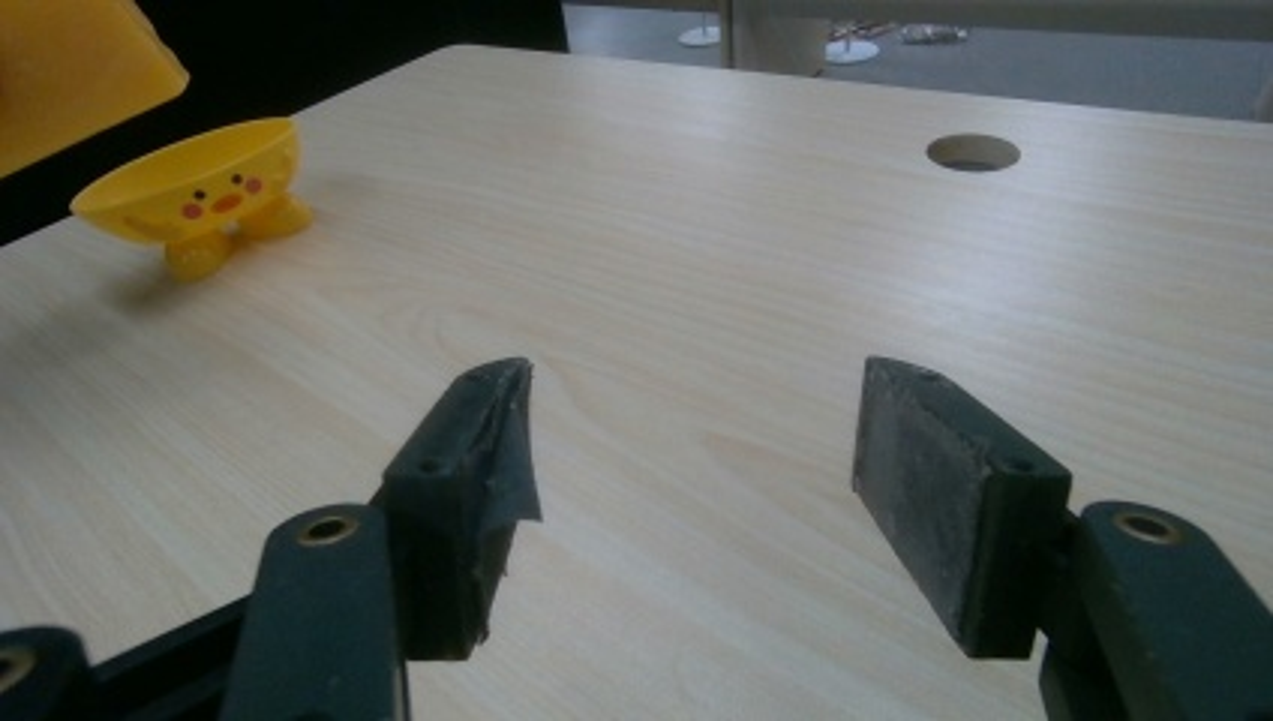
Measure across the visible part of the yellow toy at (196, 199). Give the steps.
Actual size ≈ 8.2 cm
Edges: (173, 144), (223, 263)
Size in the image = √((223 - 173)² + (263 - 144)²) = 129 px
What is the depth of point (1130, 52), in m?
1.963
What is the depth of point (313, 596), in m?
0.057
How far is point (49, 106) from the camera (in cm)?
27.1
